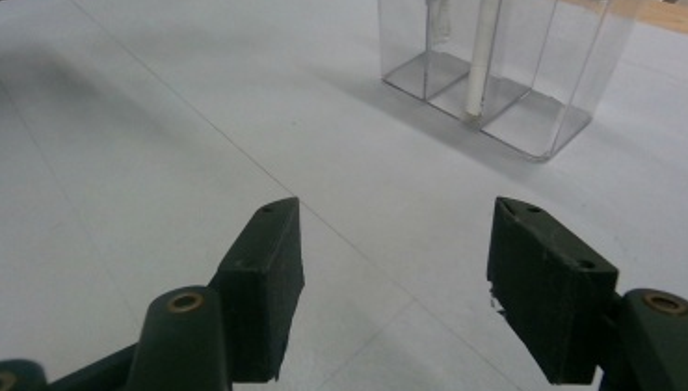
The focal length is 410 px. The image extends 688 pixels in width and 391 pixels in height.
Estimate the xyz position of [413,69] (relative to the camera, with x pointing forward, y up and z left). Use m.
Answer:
(0.249, 0.077, -0.043)

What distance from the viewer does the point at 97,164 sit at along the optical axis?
0.251 m

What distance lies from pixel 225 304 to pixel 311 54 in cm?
27.7

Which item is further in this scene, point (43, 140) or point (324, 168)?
point (43, 140)

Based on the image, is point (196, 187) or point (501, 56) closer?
point (501, 56)

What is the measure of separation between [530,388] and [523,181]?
105 millimetres

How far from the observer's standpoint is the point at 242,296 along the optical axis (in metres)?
0.071

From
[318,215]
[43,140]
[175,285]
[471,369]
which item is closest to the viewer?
[471,369]

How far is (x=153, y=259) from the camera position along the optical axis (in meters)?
0.197

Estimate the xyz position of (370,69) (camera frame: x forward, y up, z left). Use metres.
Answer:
(0.295, 0.091, -0.020)

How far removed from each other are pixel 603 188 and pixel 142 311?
226 millimetres

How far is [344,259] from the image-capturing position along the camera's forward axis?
186mm

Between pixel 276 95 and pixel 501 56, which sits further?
pixel 276 95

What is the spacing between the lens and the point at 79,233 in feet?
0.702

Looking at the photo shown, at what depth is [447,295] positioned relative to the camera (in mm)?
168

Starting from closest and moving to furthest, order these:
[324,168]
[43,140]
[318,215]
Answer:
[318,215] → [324,168] → [43,140]

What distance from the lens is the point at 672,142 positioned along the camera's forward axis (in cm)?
21.5

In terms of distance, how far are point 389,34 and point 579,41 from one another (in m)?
0.114

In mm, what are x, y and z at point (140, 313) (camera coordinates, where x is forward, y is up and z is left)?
(178, -52, 89)

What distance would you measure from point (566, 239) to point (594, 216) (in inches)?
5.23

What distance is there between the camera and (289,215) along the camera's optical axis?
0.302 ft

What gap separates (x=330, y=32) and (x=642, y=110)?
23.3 cm

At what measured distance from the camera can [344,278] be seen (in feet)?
0.586
